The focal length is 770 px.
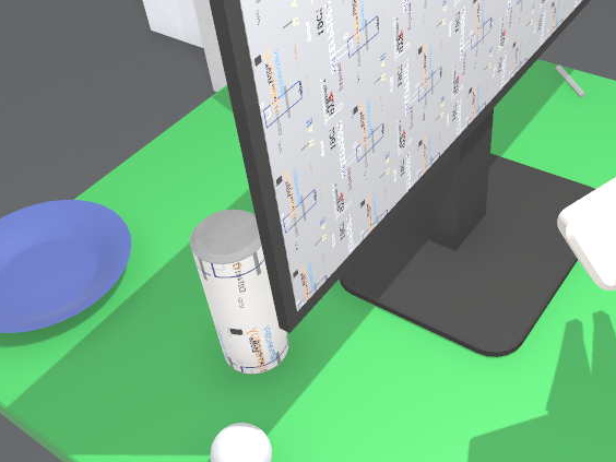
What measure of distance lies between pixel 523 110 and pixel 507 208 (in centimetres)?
16.7

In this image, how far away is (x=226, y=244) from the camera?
52.5 centimetres

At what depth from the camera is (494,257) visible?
0.66m

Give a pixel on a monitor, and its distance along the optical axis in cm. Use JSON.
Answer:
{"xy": [388, 107], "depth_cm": 45.3}

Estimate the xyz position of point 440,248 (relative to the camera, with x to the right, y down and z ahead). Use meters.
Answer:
(0.116, 0.015, 0.673)

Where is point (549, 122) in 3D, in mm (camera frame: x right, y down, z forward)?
(251, -112, 800)

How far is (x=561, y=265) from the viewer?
64.3cm

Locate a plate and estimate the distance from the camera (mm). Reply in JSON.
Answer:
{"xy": [38, 265], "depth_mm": 721}

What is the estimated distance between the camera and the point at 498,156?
75.4cm

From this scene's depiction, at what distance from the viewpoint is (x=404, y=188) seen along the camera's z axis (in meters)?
0.51

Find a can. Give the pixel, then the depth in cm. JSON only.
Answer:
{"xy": [238, 291], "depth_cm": 53.7}

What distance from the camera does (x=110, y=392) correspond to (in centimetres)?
61.2

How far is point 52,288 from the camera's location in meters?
0.70

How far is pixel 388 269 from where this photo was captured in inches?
26.05

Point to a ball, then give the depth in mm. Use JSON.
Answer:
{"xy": [240, 454], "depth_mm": 513}
